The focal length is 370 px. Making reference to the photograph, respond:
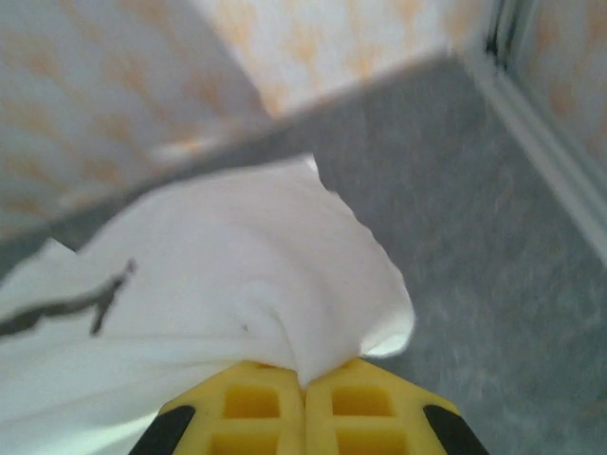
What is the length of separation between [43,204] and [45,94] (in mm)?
224

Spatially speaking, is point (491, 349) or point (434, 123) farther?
point (434, 123)

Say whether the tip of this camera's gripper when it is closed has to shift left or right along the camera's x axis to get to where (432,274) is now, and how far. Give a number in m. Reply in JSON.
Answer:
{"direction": "right", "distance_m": 0.138}

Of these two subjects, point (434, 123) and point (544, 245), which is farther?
point (434, 123)

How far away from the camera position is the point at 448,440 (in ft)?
0.177

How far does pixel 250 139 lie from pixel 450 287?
1.148 ft

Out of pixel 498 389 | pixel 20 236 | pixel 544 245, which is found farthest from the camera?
pixel 20 236

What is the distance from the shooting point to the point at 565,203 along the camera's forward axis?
1.332 ft

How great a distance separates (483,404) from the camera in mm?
348

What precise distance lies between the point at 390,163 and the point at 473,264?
164 millimetres

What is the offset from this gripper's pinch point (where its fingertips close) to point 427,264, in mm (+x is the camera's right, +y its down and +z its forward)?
(134, 10, 322)

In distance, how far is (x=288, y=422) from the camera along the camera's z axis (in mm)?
59

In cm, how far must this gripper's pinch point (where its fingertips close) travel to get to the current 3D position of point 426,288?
34.0

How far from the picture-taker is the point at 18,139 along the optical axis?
484 millimetres

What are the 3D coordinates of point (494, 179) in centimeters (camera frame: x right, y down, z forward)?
(22.1, -5.3, 43.6)

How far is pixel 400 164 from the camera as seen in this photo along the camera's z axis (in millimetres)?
477

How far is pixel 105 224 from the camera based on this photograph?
0.567 metres

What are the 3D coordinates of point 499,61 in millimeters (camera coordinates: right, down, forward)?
(278, -237, 533)

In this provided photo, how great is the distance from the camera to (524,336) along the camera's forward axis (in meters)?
0.362

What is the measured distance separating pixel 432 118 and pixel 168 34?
343 mm

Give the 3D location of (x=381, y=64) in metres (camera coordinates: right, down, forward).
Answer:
(0.109, -0.233, 0.539)

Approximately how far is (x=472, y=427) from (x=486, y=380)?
0.145ft

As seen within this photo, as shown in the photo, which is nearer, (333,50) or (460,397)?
(460,397)

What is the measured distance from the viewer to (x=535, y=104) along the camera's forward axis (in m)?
0.499

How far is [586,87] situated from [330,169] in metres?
0.319

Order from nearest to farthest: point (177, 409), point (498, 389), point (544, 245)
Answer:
point (177, 409) < point (498, 389) < point (544, 245)

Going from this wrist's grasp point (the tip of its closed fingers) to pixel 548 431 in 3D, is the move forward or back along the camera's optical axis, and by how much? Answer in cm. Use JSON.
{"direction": "forward", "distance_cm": 23.5}
